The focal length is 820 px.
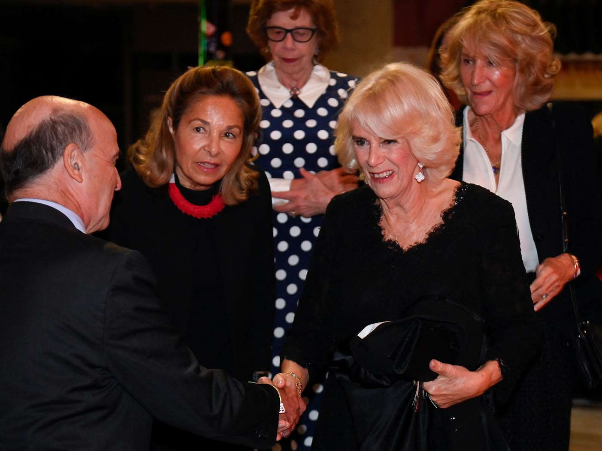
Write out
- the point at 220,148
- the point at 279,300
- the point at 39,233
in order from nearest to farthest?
the point at 39,233 < the point at 220,148 < the point at 279,300

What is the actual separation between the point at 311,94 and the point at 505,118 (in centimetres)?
99

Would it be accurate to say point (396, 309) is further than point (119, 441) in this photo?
Yes

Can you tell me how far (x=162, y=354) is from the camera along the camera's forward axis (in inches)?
81.8

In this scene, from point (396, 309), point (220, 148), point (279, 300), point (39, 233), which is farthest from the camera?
point (279, 300)

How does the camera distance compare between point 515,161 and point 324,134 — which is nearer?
point 515,161

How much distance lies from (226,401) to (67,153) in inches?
31.1

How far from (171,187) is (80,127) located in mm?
1023

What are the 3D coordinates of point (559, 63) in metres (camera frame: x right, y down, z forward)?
(1.05, -0.66, 3.33)

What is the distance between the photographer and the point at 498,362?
244cm

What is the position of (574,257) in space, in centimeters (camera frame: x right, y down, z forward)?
(100, 12, 302)

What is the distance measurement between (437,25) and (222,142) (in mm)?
5429

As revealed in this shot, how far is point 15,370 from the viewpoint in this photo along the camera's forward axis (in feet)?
6.19

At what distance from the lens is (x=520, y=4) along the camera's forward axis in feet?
10.7

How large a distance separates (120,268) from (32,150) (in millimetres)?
386

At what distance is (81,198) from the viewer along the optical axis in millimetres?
2124

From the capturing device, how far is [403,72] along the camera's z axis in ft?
8.55

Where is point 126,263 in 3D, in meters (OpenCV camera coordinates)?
(-0.42, 0.09, 1.98)

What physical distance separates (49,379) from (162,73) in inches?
277

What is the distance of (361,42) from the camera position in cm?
734

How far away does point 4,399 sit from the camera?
6.21 ft

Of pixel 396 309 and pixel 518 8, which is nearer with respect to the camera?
pixel 396 309

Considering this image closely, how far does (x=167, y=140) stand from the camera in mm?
3148
